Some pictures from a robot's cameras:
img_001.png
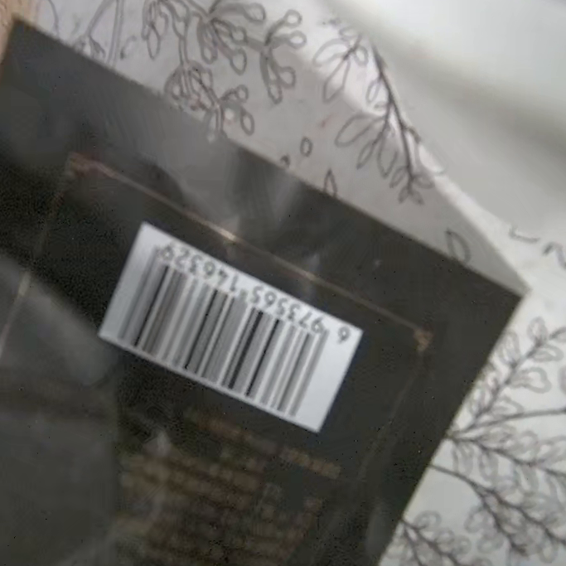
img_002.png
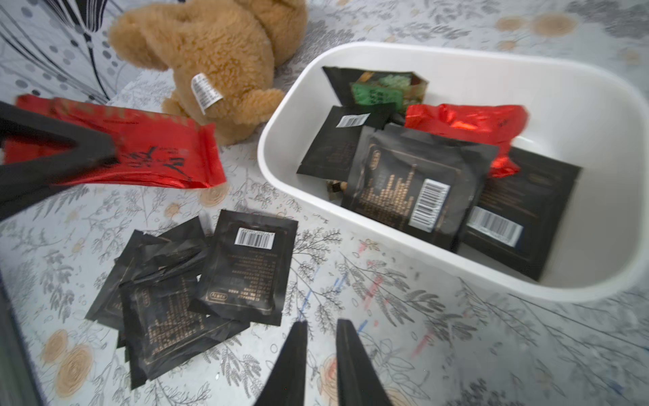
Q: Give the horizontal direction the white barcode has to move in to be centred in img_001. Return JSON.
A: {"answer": "right"}
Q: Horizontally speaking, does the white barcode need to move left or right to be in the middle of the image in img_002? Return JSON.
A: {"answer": "left"}
